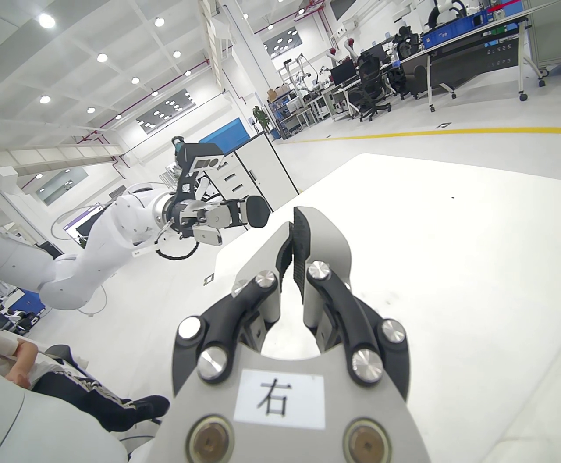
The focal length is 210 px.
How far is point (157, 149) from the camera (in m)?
5.28
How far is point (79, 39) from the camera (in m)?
2.65
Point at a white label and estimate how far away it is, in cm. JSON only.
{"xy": [269, 397], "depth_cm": 4.8}
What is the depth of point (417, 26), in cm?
292.8
